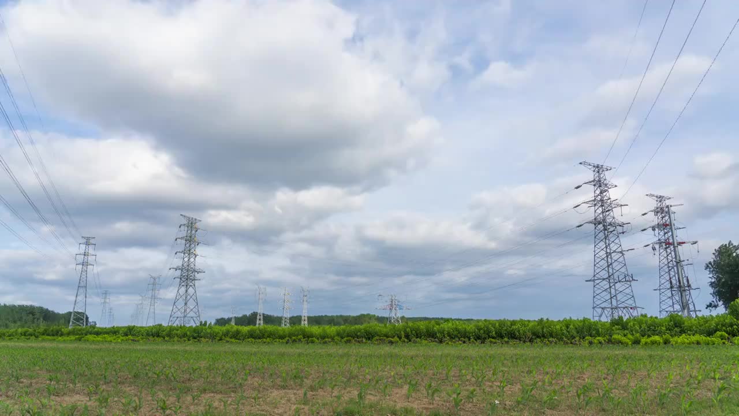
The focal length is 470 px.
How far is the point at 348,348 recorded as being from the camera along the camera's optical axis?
81.4ft

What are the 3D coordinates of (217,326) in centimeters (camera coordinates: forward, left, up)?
(3619, 1178, -919)

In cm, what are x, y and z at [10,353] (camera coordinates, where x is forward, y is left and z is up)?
(2278, 1750, -708)

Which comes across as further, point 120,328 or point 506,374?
point 120,328

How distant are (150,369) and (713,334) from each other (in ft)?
82.2

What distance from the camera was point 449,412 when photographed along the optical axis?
870 centimetres

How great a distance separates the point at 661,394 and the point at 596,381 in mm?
2190

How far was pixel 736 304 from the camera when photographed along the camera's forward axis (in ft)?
77.0

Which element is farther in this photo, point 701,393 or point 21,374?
point 21,374

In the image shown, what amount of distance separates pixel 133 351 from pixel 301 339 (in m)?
10.9

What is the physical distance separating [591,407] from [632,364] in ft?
19.3

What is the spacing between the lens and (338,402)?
9141mm

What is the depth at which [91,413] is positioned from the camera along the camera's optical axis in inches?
353

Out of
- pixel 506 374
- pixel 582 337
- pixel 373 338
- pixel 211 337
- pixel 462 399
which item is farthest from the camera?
pixel 211 337

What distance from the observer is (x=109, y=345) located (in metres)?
30.4

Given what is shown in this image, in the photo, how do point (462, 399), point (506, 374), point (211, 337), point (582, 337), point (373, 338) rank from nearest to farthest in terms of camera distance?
point (462, 399), point (506, 374), point (582, 337), point (373, 338), point (211, 337)

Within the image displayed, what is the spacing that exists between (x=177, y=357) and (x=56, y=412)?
961 centimetres

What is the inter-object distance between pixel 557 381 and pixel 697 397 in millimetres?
2817

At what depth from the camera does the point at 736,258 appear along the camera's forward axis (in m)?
49.9

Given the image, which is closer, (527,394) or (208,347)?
(527,394)

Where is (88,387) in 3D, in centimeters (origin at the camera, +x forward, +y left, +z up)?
(1103, 663, -425)

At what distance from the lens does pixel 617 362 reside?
14586 millimetres

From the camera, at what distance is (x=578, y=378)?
11.8m
